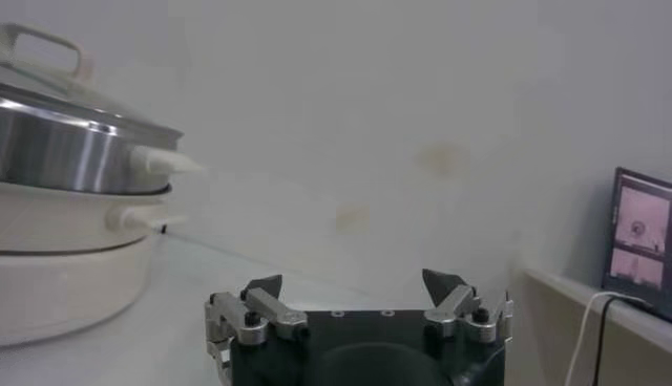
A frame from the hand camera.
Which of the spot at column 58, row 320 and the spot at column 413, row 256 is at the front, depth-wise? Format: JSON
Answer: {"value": "spot at column 58, row 320"}
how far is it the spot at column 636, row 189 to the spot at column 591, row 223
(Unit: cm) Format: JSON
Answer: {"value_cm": 10.7}
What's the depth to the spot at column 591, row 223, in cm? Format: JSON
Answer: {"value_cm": 75.3}
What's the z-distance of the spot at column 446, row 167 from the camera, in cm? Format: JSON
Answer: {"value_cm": 73.8}
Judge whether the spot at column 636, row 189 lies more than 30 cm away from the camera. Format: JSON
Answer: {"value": true}
